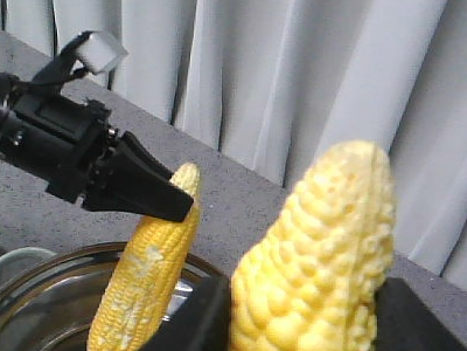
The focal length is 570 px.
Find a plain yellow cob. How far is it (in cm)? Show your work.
Location: (145, 276)
Edges: (123, 255), (177, 279)
Apparent span = √((177 - 123)² + (279 - 255)²) = 59 px
True span ≈ 4.9 cm
Distance = focal length · true span / apparent span = 570 · 4.9 / 59 = 47.3 cm
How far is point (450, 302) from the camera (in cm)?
74.4
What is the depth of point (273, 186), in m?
0.843
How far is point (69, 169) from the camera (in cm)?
41.2
